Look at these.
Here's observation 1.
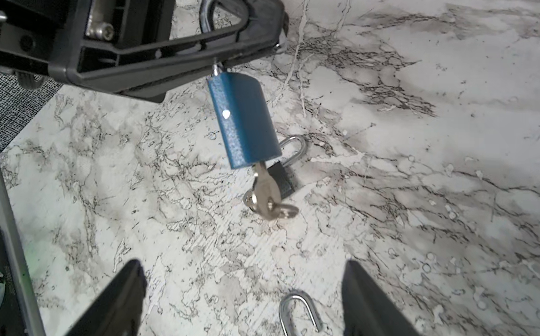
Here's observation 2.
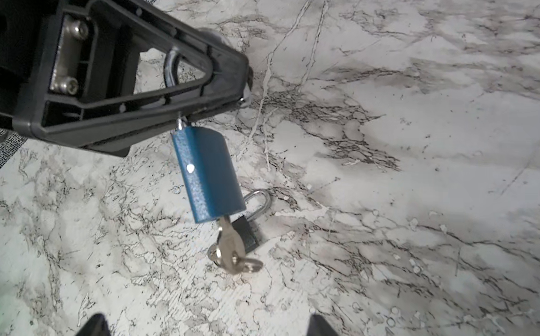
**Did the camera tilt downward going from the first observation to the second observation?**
No

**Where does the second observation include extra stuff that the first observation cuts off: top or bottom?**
Top

